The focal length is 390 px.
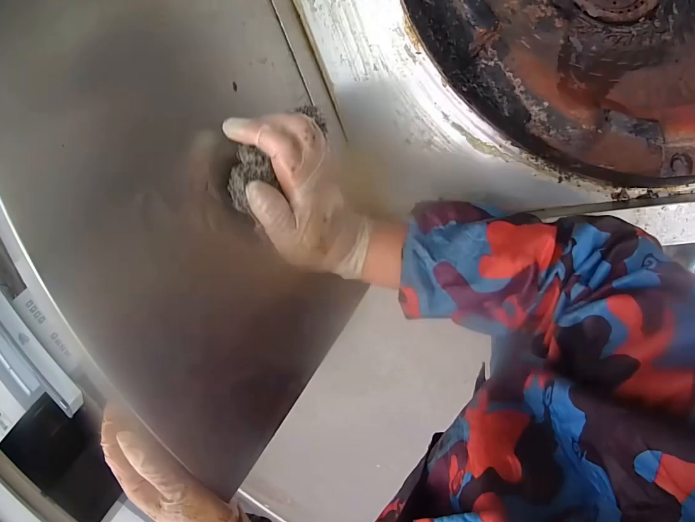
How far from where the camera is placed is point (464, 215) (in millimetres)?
311

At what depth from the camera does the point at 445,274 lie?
0.288m

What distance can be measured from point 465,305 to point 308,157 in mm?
159

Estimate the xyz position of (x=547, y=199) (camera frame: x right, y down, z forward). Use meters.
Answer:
(0.214, -0.066, 0.368)

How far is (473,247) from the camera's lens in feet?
0.935

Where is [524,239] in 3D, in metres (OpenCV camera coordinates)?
(0.133, -0.017, 0.268)

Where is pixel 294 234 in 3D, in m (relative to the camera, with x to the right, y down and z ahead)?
(-0.036, -0.018, 0.262)

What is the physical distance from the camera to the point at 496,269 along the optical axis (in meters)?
0.266

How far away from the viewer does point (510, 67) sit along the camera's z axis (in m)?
0.253

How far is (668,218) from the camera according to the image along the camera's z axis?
28.1cm

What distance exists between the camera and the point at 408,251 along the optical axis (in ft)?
0.944

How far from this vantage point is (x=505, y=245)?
27.2 centimetres

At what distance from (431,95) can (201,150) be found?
9.32 inches

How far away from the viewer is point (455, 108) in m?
0.360
